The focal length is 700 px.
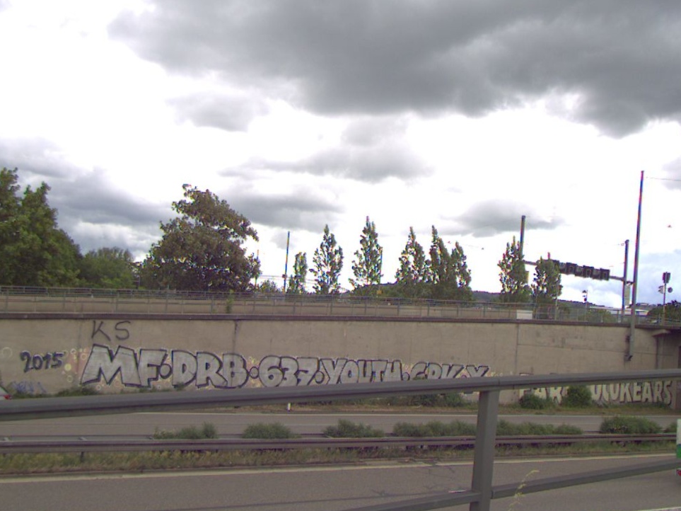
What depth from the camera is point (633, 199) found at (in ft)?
188

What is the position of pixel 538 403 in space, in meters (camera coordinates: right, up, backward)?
(13.37, -9.68, -47.45)

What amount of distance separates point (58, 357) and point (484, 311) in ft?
116

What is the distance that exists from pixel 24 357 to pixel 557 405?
34176 millimetres

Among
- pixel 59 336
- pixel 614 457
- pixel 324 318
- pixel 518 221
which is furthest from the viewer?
pixel 518 221

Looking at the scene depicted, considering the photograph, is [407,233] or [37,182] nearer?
[37,182]

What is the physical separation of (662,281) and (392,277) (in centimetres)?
2352

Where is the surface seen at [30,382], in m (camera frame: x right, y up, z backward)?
(-11.98, -4.71, -26.05)

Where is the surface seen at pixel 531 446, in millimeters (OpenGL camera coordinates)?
(7397, -7122, -27020)

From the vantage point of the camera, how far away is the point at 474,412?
39828 millimetres

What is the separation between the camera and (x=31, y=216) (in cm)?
4075

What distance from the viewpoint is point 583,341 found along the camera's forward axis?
5382 centimetres

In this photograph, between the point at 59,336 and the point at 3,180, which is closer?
the point at 59,336

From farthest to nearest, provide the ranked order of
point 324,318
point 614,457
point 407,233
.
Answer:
point 407,233
point 324,318
point 614,457

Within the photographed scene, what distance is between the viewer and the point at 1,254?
127 ft

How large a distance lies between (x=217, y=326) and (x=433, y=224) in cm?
3799

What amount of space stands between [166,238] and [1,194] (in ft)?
32.8

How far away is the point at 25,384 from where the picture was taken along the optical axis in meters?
25.9

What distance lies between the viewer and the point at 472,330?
4690 cm

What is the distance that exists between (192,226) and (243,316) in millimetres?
9551

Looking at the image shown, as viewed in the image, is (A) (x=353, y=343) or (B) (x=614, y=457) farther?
(A) (x=353, y=343)

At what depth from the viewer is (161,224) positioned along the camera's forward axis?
47.1 metres

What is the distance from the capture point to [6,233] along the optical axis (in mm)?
39041
